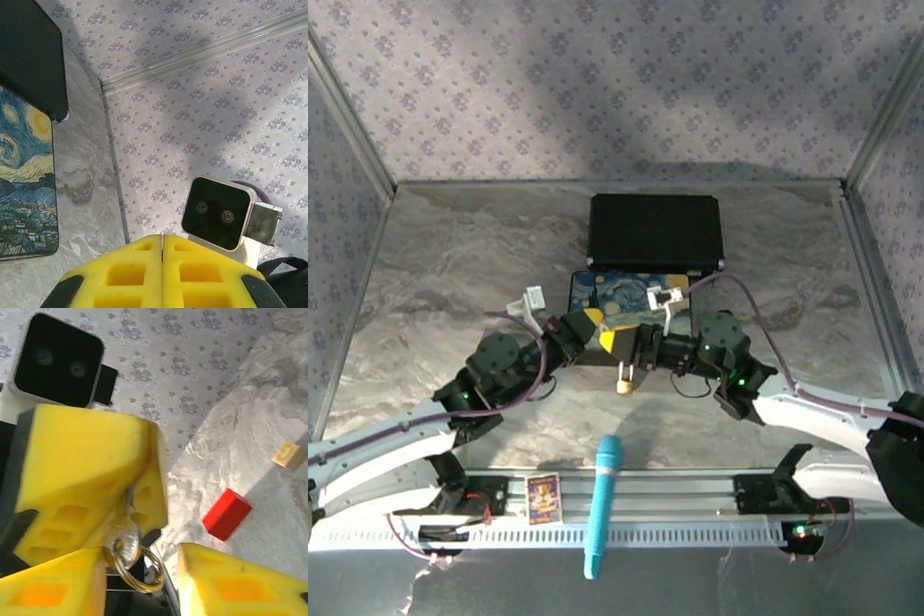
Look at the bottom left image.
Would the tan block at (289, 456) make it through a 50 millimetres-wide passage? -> yes
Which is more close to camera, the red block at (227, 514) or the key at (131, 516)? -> the key
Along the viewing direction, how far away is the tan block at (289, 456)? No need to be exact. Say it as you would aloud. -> three hundred seventy-six millimetres
